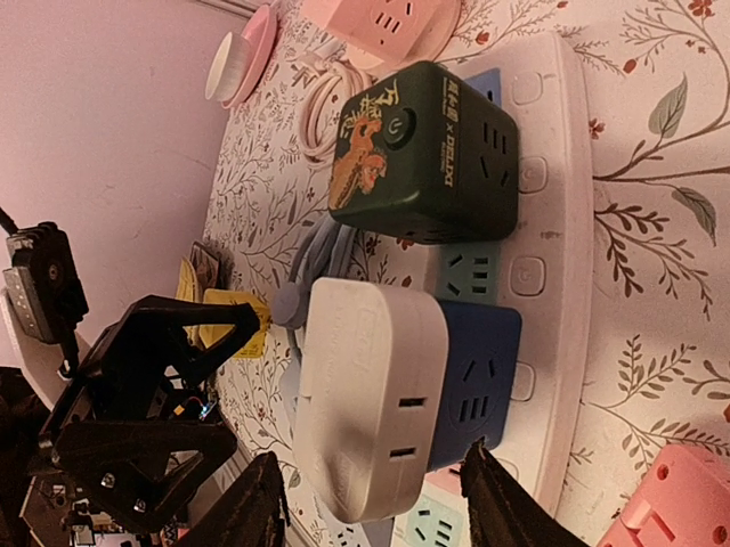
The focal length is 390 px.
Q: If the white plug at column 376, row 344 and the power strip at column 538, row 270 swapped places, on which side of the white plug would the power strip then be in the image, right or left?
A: Left.
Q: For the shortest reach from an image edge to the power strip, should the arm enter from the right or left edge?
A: Right.
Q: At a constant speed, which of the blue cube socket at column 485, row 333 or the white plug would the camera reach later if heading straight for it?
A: The blue cube socket.
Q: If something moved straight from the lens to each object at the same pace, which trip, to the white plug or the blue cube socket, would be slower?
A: The blue cube socket.
